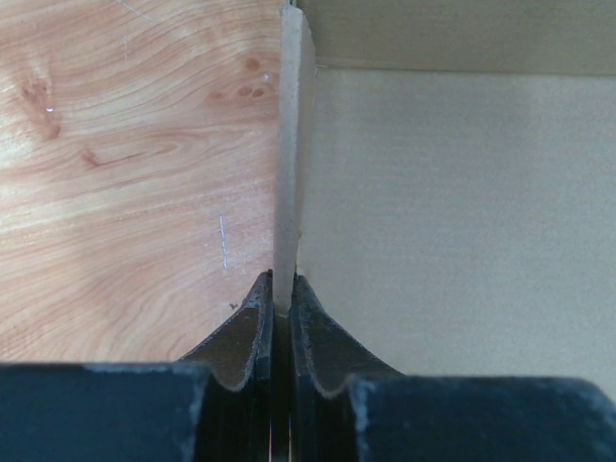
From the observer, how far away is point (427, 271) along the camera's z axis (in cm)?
17.4

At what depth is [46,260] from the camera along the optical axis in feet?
0.606

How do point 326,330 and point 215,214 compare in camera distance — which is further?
point 215,214

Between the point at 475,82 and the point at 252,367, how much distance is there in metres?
0.141

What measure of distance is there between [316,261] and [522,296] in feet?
0.271

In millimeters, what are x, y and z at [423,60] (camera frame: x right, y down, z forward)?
(42, -62, 160)

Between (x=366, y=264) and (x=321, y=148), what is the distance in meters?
0.048

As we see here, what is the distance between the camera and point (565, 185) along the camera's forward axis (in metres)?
0.170

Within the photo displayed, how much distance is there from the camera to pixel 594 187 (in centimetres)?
17.0

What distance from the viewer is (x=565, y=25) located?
14.3cm

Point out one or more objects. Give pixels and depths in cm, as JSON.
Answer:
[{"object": "box floor", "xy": [508, 240], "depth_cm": 17.3}]

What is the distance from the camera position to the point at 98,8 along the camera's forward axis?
0.562 ft

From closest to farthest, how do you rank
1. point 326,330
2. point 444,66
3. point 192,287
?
point 326,330 → point 444,66 → point 192,287

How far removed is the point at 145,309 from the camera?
0.186 meters

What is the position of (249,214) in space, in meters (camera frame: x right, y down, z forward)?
(-0.024, -0.007, 0.180)

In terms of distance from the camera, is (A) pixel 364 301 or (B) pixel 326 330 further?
(A) pixel 364 301

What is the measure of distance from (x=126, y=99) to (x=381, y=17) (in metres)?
0.105

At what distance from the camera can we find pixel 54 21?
172mm
